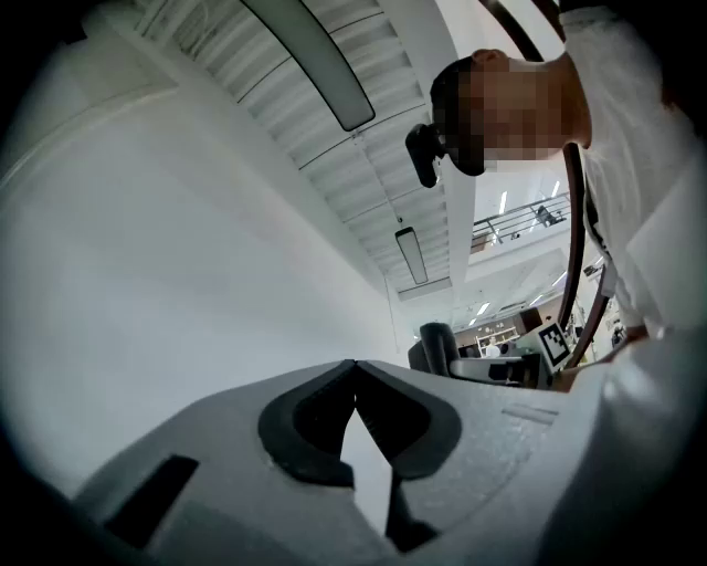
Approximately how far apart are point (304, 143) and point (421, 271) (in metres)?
1.895

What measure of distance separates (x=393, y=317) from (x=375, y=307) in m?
0.789

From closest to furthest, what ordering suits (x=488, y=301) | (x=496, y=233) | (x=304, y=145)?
(x=304, y=145), (x=496, y=233), (x=488, y=301)

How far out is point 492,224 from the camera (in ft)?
9.402

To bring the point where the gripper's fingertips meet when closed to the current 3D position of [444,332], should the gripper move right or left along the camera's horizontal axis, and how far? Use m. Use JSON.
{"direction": "right", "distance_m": 0.105}

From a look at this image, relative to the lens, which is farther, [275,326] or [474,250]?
[474,250]

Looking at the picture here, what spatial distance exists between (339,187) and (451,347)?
154.5 centimetres

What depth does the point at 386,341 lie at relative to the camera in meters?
1.842

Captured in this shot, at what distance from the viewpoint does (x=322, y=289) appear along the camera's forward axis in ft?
3.353

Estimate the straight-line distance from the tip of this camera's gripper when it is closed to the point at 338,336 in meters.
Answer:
0.966

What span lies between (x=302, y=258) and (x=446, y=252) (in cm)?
225.4

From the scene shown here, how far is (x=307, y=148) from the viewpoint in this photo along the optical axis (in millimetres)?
1056

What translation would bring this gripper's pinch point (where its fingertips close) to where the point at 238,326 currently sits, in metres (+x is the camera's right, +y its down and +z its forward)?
(-0.401, 0.100, 0.376)

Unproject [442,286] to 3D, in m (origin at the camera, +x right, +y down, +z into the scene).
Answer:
(1.805, 0.116, 3.199)

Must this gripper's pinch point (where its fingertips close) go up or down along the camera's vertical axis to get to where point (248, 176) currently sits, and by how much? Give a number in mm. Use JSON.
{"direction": "up", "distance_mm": 581}

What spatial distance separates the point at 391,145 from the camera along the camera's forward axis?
108.4 centimetres

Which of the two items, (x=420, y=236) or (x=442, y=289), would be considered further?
(x=442, y=289)

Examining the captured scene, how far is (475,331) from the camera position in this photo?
632.6 centimetres

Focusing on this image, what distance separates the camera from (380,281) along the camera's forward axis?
7.899 feet

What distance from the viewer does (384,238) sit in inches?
79.13

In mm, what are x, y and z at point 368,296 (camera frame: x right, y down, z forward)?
(145, 164, 1743)

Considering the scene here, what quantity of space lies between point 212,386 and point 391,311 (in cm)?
236.9

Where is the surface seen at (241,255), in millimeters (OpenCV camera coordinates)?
(-438, -98, 570)

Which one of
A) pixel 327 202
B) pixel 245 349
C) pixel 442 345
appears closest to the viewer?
pixel 442 345

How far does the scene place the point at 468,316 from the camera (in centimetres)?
552.5

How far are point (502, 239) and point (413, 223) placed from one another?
275.0cm

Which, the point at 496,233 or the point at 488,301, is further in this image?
the point at 488,301
